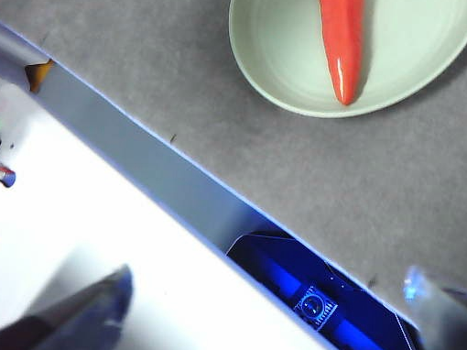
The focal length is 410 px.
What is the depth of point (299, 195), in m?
0.329
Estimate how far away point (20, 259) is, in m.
0.426
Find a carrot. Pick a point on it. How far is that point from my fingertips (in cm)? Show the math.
Where the fingertips would meet: at (272, 278), depth: about 13.4 cm
Carrot: at (342, 34), depth: about 30.8 cm
Forward = object depth - fingertip depth = 30.8 - 13.4 = 17.4 cm
Right of the fingertips: about 5.2 cm
Down from the fingertips: about -14.8 cm
Distance = sqrt(forward^2 + right^2 + down^2) = sqrt(17.4^2 + 5.2^2 + (-14.8)^2) = 23.4 cm
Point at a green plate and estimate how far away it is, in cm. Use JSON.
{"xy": [276, 43], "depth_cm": 35.8}
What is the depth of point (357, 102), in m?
0.319
